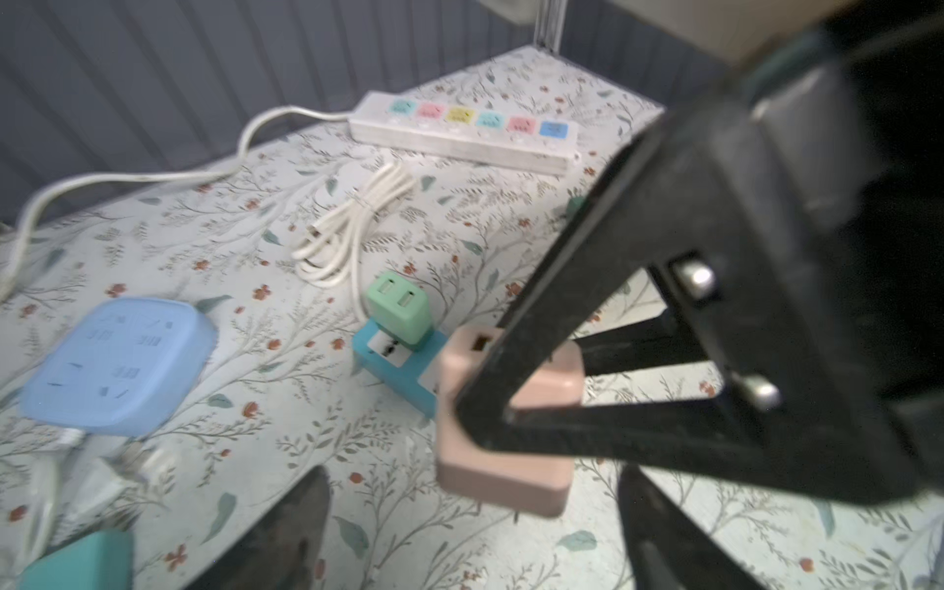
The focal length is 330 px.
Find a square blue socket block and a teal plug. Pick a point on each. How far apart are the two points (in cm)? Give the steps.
Square blue socket block: at (552, 130), depth ~ 42.7 cm
Teal plug: at (398, 302), depth ~ 22.4 cm
Difference in the image plane ~ 25.4 cm
Depth difference = 42.7 - 22.4 = 20.3 cm
Total distance = sqrt(difference in the image plane**2 + depth difference**2) = sqrt(25.4**2 + 20.3**2) = 32.5 cm
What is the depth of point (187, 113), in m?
0.426
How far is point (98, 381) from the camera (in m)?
0.239
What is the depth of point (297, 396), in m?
0.266
